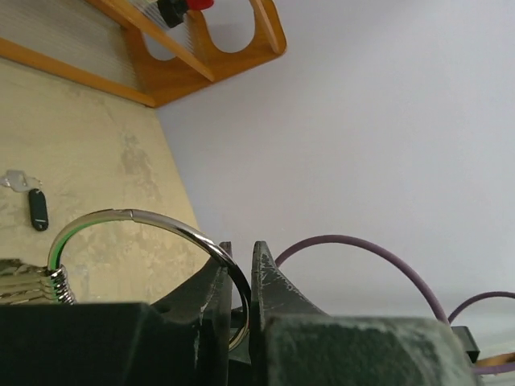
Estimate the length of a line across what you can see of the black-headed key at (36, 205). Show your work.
Actual size ≈ 4.9 cm
Edges: (35, 188), (40, 231)
Size in pixels = √((40 - 35)² + (231 - 188)²) = 43 px
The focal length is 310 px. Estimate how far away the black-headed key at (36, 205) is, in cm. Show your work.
Distance = focal length × actual size / size in pixels = 310 × 4.9 / 43 = 35.3 cm
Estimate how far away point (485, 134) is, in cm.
61.5
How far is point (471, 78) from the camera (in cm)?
60.4
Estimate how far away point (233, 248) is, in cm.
13.0
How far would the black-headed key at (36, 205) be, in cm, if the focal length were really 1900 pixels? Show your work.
Distance = focal length × actual size / size in pixels = 1900 × 4.9 / 43 = 216.5 cm
